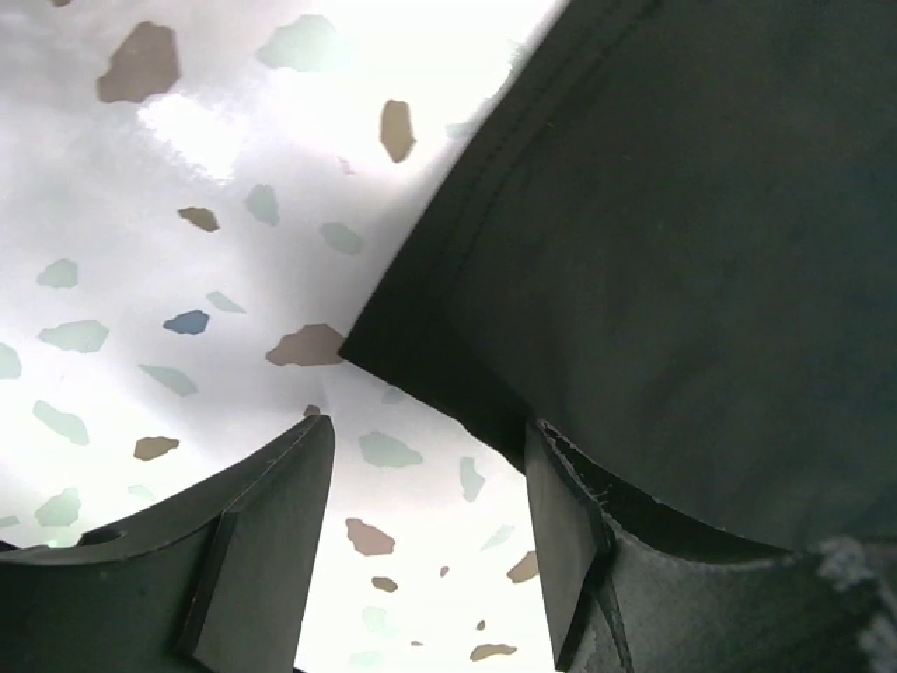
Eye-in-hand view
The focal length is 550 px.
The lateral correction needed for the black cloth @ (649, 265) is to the right.
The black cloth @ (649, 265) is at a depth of 6 inches.
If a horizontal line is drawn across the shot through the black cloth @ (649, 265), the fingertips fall below it.
